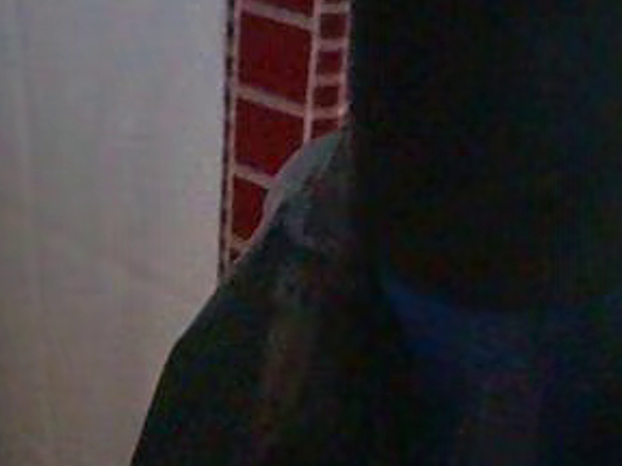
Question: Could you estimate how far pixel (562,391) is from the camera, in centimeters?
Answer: 6.7

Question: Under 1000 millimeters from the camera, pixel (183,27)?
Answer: yes

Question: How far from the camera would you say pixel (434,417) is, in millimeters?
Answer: 71

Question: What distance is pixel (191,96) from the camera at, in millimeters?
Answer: 496

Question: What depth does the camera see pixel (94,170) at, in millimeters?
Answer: 582

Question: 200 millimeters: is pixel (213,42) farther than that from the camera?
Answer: yes

